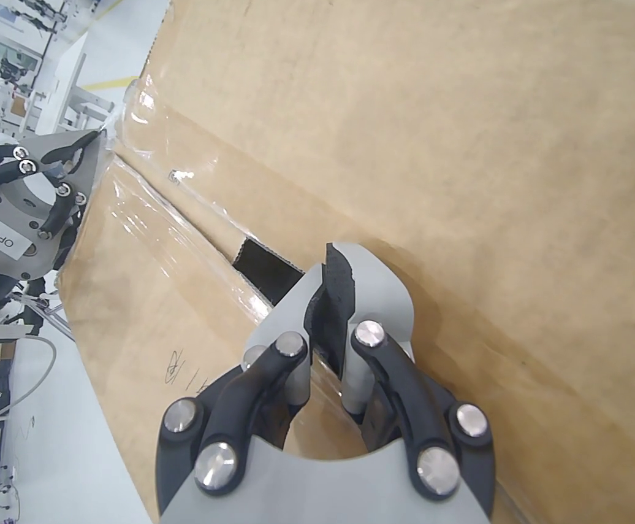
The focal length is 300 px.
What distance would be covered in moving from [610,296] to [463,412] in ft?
0.346

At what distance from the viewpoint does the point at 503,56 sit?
15.1 centimetres

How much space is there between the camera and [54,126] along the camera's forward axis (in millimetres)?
1478

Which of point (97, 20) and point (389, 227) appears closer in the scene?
point (389, 227)

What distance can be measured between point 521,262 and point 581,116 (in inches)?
3.09

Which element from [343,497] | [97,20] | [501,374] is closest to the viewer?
[343,497]

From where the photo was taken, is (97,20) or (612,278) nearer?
(612,278)

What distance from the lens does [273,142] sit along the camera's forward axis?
10.02 inches

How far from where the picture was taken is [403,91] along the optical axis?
0.187m

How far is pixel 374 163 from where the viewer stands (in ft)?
0.645

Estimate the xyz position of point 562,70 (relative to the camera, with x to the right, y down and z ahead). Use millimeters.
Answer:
(127, -100, 134)

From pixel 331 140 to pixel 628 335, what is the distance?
21.0 cm

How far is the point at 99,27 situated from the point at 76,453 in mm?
5502

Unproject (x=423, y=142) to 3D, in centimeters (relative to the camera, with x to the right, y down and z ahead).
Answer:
(6.5, -7.5, 17.7)

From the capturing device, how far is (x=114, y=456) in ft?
6.158

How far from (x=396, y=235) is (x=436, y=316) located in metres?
0.055

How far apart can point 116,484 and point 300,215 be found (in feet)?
8.215

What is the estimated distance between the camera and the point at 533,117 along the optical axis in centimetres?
14.1

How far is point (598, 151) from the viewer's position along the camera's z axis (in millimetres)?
124

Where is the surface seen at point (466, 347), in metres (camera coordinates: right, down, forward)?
(0.082, 0.047, 0.155)

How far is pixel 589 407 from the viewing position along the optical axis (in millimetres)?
120

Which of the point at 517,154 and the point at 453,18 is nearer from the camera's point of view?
the point at 517,154

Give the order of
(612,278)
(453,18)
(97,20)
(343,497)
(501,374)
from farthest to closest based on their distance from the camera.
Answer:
(97,20), (453,18), (501,374), (612,278), (343,497)
